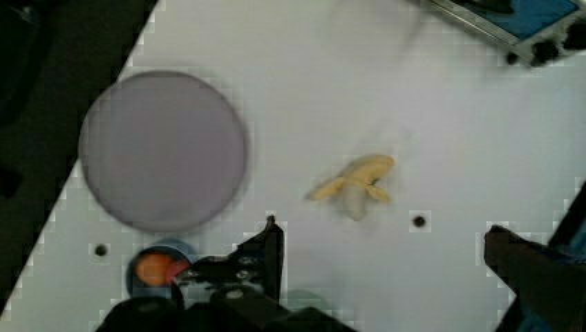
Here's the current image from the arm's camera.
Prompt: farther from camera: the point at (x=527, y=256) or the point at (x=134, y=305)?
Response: The point at (x=527, y=256).

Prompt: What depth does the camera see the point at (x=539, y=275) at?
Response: 13.4 cm.

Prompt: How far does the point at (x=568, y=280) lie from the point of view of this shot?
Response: 12.0 cm.

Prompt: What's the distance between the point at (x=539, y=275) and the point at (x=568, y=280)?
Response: 1.4 cm.

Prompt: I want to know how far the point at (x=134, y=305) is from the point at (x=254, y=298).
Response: 2.8 cm.

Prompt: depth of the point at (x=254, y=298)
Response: 10.1 cm.

